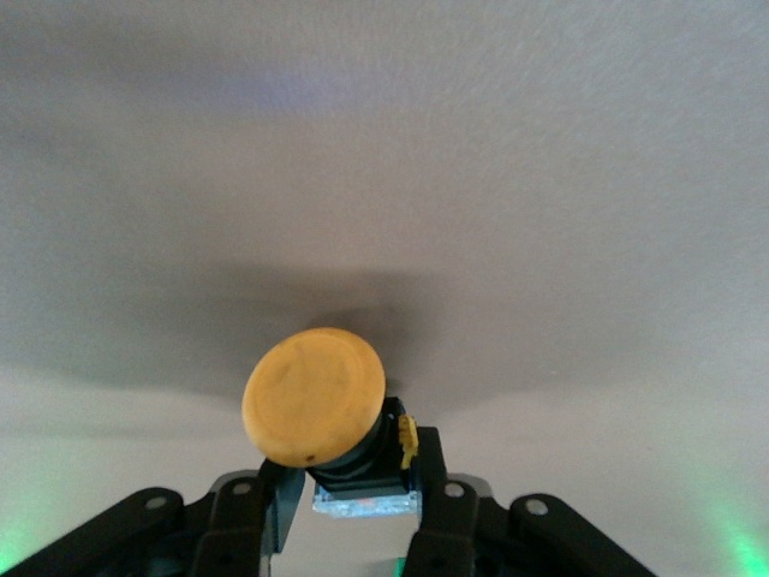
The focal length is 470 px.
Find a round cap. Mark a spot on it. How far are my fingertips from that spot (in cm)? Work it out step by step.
Where the fingertips would meet: at (359, 469), depth ≈ 16.4 cm
Round cap: at (314, 397), depth ≈ 11.3 cm
Forward = object depth - fingertip depth = 11.3 - 16.4 = -5.1 cm
Right of the fingertips ≈ -0.8 cm
Down from the fingertips ≈ -3.7 cm
Distance = √(forward² + right² + down²) = √((-5.1)² + (-0.8)² + (-3.7)²) = 6.4 cm
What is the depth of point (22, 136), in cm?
9.2
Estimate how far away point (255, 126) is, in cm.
9.3
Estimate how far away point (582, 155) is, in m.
0.102
